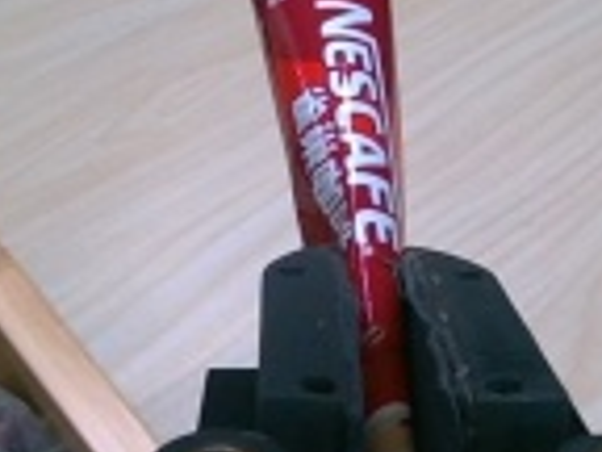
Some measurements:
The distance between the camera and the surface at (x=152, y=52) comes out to 39.2cm.
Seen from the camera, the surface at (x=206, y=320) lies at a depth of 30.1cm.
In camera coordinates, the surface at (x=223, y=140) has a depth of 35.7cm.
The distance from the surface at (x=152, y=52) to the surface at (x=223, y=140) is 6.2cm.
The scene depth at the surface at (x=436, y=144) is 35.6cm.
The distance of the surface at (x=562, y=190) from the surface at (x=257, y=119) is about 12.1cm.
